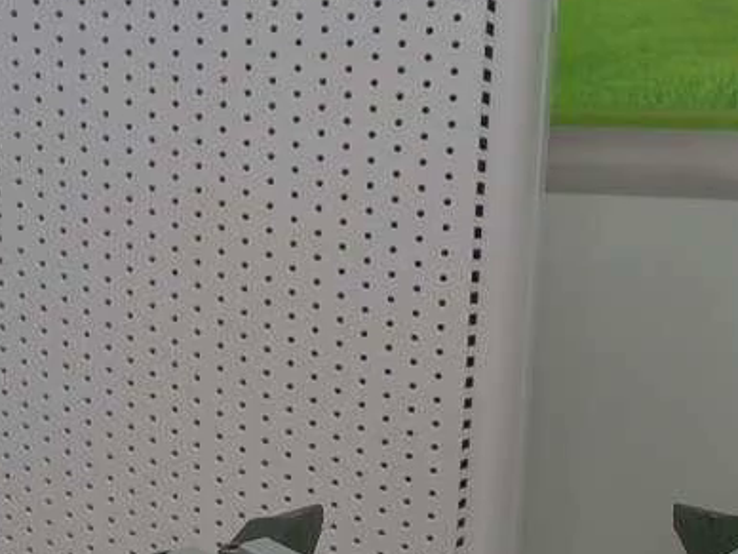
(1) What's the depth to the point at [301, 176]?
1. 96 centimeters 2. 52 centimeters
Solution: 2. 52 centimeters
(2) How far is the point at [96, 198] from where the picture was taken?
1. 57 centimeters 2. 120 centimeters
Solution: 1. 57 centimeters
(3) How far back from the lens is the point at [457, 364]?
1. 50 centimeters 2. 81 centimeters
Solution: 1. 50 centimeters
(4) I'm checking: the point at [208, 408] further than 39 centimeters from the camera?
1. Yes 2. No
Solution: 1. Yes
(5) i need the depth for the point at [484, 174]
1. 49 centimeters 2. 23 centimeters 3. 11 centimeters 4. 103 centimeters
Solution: 1. 49 centimeters
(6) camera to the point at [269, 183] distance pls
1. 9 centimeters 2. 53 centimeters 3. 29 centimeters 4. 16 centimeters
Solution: 2. 53 centimeters
